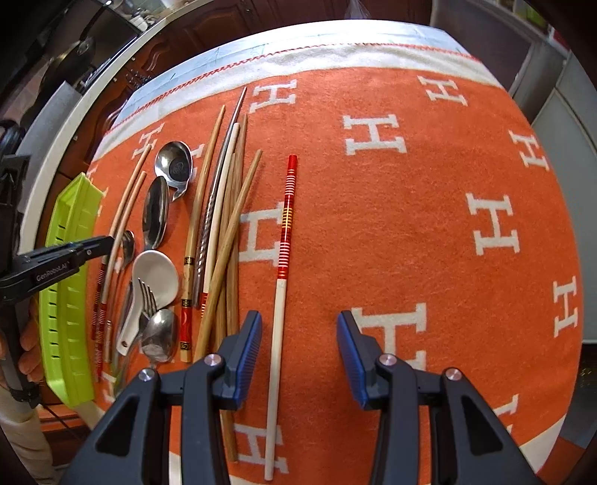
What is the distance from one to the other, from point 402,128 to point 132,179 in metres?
0.278

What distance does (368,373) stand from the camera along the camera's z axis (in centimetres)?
7.0

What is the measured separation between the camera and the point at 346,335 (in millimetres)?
96

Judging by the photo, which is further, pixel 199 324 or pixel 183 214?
pixel 183 214

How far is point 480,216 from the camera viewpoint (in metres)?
0.120

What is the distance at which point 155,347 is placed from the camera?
5.45 inches

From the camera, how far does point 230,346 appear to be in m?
0.088

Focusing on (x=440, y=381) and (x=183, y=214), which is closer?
(x=440, y=381)

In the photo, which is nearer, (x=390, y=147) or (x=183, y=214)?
(x=390, y=147)

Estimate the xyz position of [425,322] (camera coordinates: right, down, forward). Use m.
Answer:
(0.074, 0.039, 0.116)

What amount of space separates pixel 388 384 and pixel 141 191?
26.4 centimetres

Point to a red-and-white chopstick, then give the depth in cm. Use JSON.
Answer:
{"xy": [280, 298], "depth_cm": 13.5}

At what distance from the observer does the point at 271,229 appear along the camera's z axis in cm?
14.9

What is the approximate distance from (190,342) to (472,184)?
236 mm

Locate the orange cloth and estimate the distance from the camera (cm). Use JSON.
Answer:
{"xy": [410, 223], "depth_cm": 13.1}

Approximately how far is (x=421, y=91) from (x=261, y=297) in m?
0.232

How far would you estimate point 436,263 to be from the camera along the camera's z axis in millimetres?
122

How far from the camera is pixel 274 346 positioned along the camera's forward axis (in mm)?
129

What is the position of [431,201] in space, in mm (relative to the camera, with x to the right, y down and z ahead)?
(88, -37, 131)
